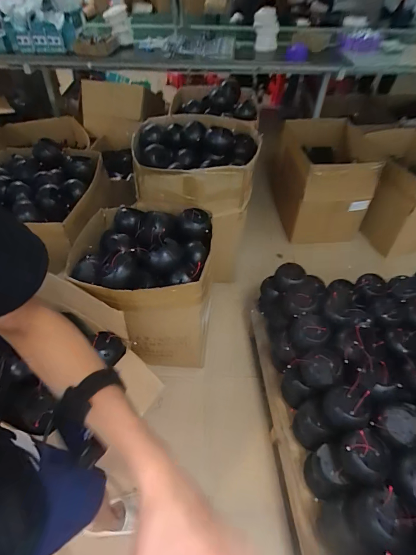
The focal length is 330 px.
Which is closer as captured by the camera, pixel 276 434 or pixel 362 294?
pixel 276 434

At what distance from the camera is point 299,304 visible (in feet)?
3.978

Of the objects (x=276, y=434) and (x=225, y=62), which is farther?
(x=225, y=62)

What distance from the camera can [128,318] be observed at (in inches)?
44.70

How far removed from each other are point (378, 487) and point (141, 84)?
2346mm

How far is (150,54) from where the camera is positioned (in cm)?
219.3

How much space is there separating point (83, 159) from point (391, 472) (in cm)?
164.1

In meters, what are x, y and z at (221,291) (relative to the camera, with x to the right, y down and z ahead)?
(0.073, 0.073, 1.747)

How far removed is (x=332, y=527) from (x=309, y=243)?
1488mm

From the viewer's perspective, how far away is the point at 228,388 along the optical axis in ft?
4.859

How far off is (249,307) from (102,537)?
1.030 meters

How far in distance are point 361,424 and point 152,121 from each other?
1.536 m

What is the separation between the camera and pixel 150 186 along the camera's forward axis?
139.4 centimetres

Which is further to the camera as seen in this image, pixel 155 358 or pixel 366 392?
pixel 155 358

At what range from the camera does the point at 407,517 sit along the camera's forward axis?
0.810 m

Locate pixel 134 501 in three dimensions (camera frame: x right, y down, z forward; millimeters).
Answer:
(-254, 771, 1142)

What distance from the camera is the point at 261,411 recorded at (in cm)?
134.3

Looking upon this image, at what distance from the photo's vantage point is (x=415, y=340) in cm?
120.6

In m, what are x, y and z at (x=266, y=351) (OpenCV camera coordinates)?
(0.228, 0.289, 1.291)

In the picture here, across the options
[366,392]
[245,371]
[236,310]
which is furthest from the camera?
[236,310]

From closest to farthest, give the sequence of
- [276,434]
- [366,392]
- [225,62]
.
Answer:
[366,392], [276,434], [225,62]

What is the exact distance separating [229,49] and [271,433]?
2165mm

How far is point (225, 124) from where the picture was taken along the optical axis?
1493 millimetres
